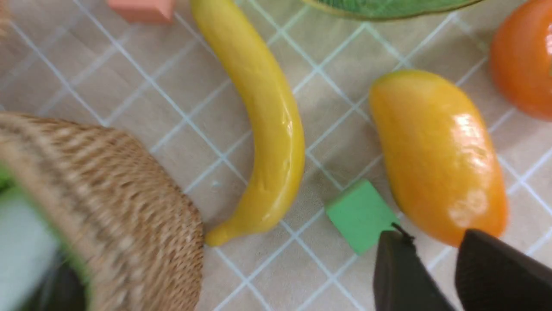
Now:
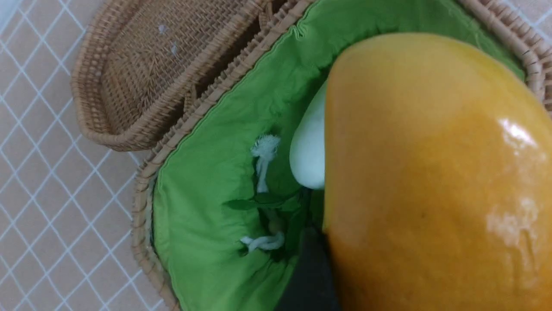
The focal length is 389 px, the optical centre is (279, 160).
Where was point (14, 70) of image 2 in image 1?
out of view
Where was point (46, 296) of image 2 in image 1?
out of view
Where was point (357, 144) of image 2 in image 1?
moved
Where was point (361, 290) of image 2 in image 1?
moved
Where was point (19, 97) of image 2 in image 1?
out of view
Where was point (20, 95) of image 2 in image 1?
out of view
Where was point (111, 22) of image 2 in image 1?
out of view
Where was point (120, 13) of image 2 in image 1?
out of view
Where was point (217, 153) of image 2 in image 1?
out of view
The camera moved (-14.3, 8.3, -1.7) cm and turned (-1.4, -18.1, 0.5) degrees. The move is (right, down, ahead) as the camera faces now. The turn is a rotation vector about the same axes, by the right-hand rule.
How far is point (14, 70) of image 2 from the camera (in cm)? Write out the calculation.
Match in image 1: out of view, so can't triangulate
Depth by eye: about 49.2 cm
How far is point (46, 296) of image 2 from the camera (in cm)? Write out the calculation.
Match in image 1: out of view, so can't triangulate
Depth by eye: about 47.4 cm
